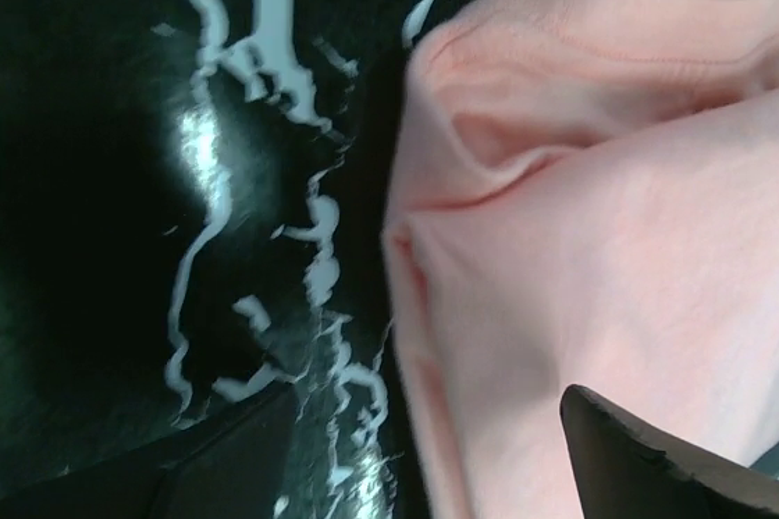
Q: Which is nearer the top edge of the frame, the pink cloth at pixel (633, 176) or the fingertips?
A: the pink cloth at pixel (633, 176)
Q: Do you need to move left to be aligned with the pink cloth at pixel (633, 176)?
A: no
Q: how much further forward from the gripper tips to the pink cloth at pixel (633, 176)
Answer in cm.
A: 4.2
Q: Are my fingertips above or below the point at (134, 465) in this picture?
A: above
